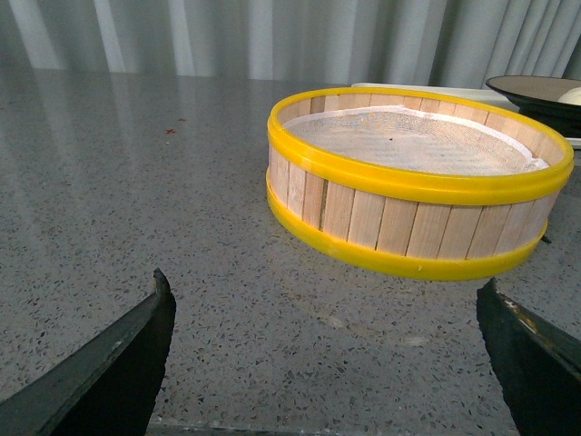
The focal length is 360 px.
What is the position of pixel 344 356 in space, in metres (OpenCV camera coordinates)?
(0.025, 0.062, 0.168)

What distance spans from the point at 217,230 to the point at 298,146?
0.08m

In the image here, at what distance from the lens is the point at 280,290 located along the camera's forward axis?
0.21 m

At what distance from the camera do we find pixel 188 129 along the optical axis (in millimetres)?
443

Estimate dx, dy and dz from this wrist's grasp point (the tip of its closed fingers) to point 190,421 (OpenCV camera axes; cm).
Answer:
(-4.8, 5.6, 3.9)

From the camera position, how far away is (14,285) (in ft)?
0.66

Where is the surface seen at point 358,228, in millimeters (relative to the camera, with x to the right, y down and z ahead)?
(40, 3, 213)

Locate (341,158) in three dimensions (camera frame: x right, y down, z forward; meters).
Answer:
(0.029, -0.036, 0.203)

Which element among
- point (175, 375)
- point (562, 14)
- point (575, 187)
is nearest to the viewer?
point (175, 375)

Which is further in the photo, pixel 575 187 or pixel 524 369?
pixel 575 187

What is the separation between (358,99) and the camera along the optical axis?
14.44 inches

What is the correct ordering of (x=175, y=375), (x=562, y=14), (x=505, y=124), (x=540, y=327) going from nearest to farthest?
(x=540, y=327), (x=175, y=375), (x=505, y=124), (x=562, y=14)

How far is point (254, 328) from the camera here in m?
0.18

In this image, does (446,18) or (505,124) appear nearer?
(505,124)

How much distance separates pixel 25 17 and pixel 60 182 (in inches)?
22.83

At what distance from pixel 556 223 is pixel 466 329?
0.538 ft

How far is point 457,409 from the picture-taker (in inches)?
5.82

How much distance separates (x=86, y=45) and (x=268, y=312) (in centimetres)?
77.8

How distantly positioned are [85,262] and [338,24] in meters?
0.65

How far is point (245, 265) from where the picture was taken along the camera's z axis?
8.79 inches

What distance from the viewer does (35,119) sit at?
454 mm

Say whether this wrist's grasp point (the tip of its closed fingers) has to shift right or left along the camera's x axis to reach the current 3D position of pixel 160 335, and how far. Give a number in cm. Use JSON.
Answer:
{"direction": "left", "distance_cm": 4.1}

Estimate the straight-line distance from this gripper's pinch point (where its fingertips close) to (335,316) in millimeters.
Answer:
94

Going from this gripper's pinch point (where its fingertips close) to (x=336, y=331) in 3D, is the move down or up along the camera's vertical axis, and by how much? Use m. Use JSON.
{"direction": "down", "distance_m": 0.033}

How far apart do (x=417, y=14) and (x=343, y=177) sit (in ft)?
2.00

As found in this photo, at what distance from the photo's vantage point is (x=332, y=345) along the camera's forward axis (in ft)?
0.57

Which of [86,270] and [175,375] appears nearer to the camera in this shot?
[175,375]
